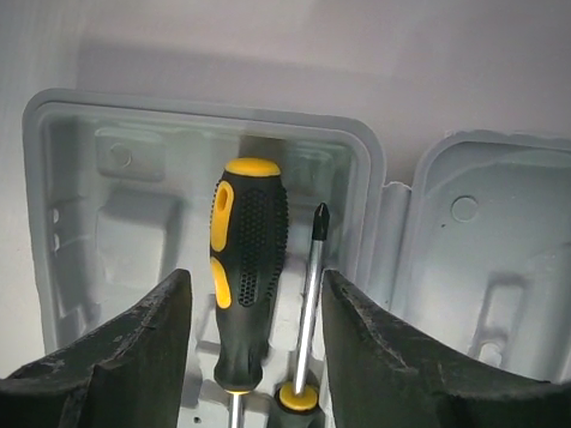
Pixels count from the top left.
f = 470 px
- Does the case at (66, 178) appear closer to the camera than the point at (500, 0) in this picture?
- No.
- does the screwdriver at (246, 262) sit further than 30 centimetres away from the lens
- No.
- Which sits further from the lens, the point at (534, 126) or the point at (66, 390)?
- Between the point at (66, 390) and the point at (534, 126), the object deeper in the scene is the point at (534, 126).
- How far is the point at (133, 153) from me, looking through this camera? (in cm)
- The scene depth at the point at (133, 153) is 16.8 centimetres.
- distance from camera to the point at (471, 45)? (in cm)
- Seen from the camera, the point at (471, 45) lies at a depth of 14.4 centimetres.
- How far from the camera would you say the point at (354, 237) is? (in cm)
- The depth of the point at (354, 237) is 14.5 centimetres.
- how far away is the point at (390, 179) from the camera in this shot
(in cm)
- Seen from the camera, the point at (390, 179) lies at a depth of 15.8 centimetres.
